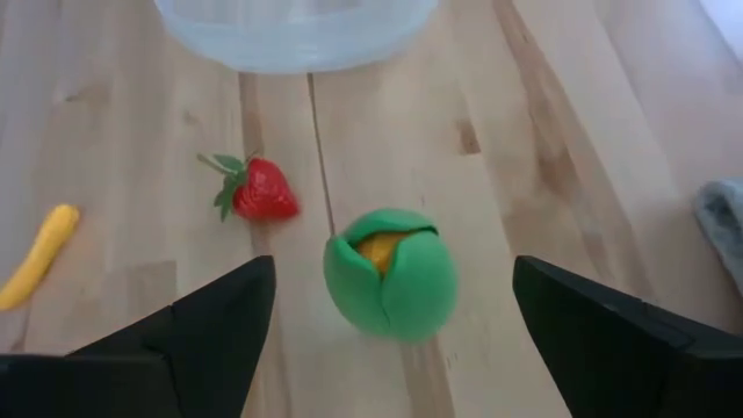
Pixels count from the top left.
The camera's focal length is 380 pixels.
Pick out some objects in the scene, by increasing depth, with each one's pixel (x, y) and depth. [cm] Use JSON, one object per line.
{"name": "green ball", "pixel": [417, 295], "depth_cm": 11.3}
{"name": "gray cloth", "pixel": [718, 204], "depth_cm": 17.5}
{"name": "red strawberry", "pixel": [258, 191], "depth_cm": 18.1}
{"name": "clear plastic bowl", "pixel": [261, 36], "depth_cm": 18.4}
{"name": "yellow plastic banana", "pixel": [60, 223], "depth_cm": 21.4}

